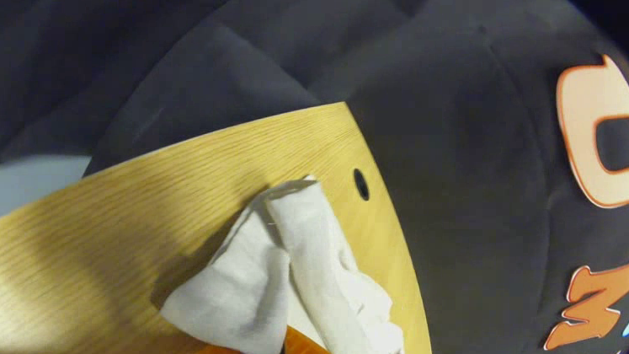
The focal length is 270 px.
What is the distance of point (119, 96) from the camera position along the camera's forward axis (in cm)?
41.5

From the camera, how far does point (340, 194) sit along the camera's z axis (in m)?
0.370

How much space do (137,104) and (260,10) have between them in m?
0.302

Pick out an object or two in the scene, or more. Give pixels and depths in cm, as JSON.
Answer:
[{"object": "white trousers", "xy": [309, 268], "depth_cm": 16.4}, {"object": "wooden table", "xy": [64, 260], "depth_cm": 7.7}]

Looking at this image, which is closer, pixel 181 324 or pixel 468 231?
pixel 181 324

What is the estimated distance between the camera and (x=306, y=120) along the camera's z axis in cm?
36.5

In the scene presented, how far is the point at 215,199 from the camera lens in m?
0.177

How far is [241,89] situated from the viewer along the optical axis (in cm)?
47.4

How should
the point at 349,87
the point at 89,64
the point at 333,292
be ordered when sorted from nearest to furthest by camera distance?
1. the point at 333,292
2. the point at 89,64
3. the point at 349,87

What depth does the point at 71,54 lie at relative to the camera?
24.5 centimetres

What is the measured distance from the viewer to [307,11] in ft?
1.206

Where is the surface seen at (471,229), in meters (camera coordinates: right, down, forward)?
(0.359, 0.115, 0.522)

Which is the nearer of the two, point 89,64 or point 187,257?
point 187,257

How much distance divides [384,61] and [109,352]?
0.581 meters

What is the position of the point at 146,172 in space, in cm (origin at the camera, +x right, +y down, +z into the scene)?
(-9.8, -0.6, 13.7)

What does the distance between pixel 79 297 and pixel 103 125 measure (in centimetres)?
58.2

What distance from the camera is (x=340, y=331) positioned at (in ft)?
0.552

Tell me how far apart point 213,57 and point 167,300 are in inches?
17.25
